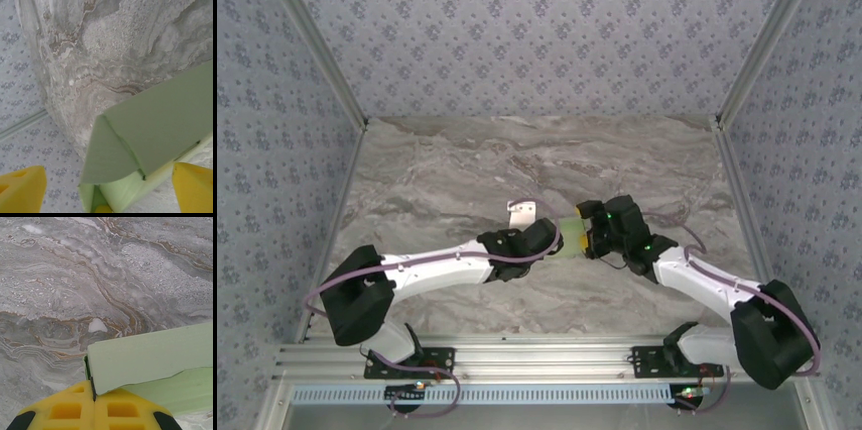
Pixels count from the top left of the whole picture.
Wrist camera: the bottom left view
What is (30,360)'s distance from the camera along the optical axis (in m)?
0.200

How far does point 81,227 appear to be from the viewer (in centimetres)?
27.3

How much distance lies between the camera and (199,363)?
8.5 centimetres

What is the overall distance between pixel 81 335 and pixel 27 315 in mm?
70

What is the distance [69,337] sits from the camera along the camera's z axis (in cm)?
21.3

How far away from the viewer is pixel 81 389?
0.265ft

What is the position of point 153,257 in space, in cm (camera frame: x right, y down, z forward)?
(6.3, -9.0, 25.9)

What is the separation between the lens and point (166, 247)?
0.872 feet

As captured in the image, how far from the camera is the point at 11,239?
26.0 centimetres

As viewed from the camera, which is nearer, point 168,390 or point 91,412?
point 91,412

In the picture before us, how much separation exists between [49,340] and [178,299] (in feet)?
0.535

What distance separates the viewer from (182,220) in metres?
0.286

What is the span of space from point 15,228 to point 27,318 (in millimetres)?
150

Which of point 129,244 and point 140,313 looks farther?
point 129,244

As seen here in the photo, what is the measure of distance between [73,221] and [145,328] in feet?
0.631

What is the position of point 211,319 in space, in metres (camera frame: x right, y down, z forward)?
(0.123, -0.004, 0.230)

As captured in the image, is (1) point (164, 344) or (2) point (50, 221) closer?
(1) point (164, 344)
